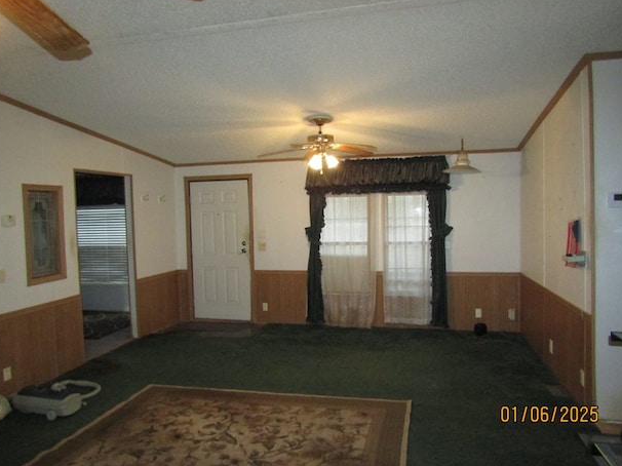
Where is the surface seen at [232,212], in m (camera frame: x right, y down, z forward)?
(-1.10, -0.28, 6.12)

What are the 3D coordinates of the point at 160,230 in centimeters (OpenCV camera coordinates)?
(-202, -3, 587)

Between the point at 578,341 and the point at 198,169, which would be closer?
the point at 578,341

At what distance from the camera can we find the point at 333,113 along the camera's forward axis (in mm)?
3949

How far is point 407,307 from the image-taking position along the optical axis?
18.1 feet

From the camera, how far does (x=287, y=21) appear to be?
2.46 metres

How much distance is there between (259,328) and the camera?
5710 mm

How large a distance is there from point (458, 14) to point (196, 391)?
3380mm

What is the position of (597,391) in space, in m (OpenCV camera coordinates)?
(1.91, 1.06, 2.90)

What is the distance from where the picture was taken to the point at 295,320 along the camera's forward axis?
19.4ft

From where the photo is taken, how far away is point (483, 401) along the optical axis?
3.36 metres

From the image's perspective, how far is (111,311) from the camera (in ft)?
22.3

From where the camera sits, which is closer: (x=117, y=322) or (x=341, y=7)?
(x=341, y=7)

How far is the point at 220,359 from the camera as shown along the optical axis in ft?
14.9

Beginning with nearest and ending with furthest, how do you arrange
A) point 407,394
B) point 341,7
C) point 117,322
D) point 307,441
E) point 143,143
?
point 341,7, point 307,441, point 407,394, point 143,143, point 117,322

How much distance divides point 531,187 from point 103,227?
19.4 feet

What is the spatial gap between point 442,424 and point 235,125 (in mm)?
3285

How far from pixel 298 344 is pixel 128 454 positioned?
2465mm

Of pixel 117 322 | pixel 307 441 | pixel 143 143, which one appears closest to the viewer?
pixel 307 441

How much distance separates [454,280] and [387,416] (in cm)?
266

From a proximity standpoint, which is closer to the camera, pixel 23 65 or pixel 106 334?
pixel 23 65

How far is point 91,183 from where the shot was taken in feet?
21.5

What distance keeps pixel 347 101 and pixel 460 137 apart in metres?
1.77
